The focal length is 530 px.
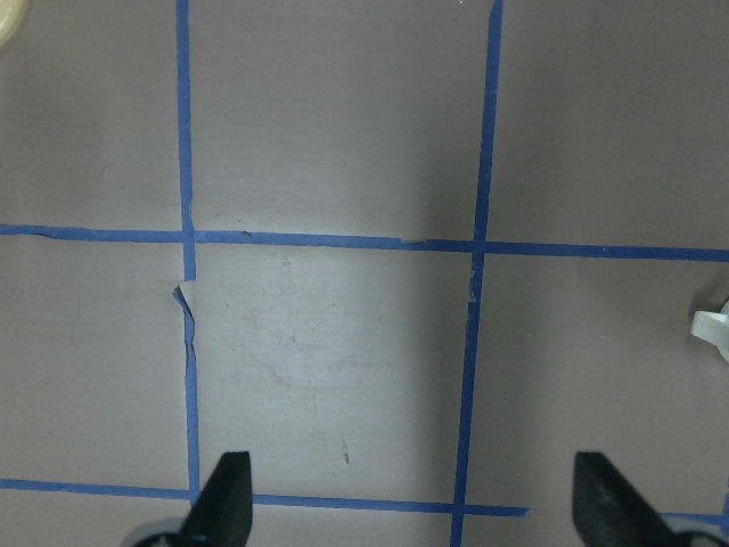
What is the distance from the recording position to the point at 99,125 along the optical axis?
16.77 inches

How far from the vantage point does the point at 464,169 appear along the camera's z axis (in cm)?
42.3

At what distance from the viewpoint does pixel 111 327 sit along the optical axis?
45.6cm

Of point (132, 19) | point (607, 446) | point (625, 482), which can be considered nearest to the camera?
point (625, 482)

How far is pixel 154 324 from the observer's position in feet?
1.491

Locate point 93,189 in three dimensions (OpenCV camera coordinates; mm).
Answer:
(-226, -71, 436)

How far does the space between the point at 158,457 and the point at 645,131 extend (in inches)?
19.52

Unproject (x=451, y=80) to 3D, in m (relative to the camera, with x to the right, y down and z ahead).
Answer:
(0.065, -0.152, 0.411)

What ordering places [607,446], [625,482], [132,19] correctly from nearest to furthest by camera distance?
[625,482]
[132,19]
[607,446]

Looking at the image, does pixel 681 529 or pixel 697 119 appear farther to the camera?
pixel 681 529

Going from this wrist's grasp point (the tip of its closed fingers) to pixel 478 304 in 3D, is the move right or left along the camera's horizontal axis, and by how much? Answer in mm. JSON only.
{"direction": "right", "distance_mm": 81}

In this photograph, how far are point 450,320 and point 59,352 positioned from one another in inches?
13.43

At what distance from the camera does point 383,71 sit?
0.412 metres

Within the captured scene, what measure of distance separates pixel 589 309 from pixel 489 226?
110mm

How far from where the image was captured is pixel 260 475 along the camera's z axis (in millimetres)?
477

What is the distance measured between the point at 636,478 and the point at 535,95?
0.342m

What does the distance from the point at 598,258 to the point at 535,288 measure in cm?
5.6

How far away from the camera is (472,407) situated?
460 mm

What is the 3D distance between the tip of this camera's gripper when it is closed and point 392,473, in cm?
33.5

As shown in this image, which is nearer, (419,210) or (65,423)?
(419,210)

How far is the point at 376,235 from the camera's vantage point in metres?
0.435

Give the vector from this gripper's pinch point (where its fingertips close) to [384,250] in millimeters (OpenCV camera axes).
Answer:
(2, -79, 277)

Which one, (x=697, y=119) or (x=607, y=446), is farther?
(x=607, y=446)

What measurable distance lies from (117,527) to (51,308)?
21.3 cm

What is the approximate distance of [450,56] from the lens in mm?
408

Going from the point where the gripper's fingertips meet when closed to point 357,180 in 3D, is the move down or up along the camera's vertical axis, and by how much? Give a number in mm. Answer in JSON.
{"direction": "up", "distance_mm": 134}

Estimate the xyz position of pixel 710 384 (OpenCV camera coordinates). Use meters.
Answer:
(0.292, 0.093, 0.449)
